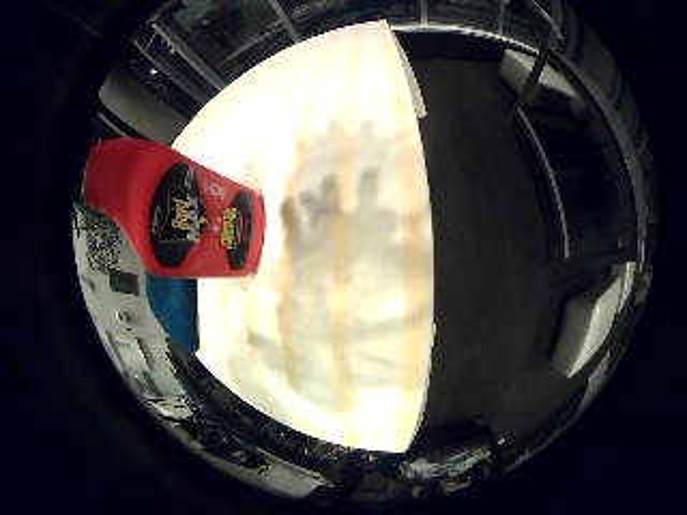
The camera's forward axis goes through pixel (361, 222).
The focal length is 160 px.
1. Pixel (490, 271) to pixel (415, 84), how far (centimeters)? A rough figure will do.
94 centimetres
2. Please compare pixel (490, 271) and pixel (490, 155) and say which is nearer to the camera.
pixel (490, 271)
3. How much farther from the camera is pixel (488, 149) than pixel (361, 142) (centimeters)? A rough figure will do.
61 centimetres
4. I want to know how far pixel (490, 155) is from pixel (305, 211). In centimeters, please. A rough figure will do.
107 centimetres
